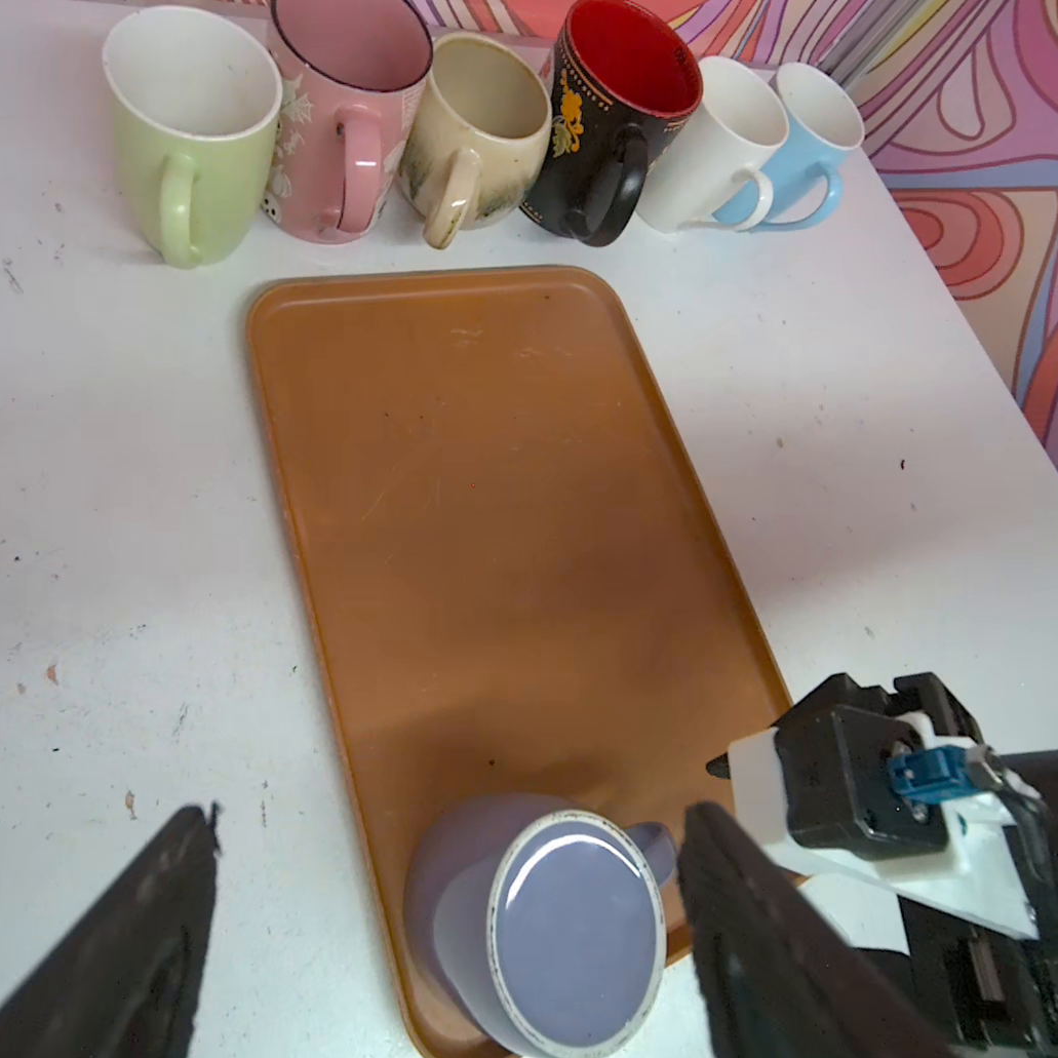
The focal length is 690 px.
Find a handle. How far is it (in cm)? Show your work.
Location: (630, 145)
Edge pixels: (581, 239), (646, 142)
Apparent size = sqrt((646 - 581)^2 + (239 - 142)^2) = 117 px
Actual size: about 7.4 cm
Distance = focal length * actual size / apparent size = 690 * 7.4 / 117 = 43.6 cm
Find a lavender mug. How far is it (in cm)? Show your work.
Location: (535, 889)
Edge pixels: (405, 892), (664, 957)
Apparent size = sqrt((664 - 405)^2 + (957 - 892)^2) = 267 px
Actual size: about 10.8 cm
Distance = focal length * actual size / apparent size = 690 * 10.8 / 267 = 27.9 cm
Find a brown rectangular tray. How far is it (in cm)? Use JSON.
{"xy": [535, 619], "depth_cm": 39.0}
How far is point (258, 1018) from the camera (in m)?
0.282
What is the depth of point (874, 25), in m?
0.760
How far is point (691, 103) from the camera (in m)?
0.461
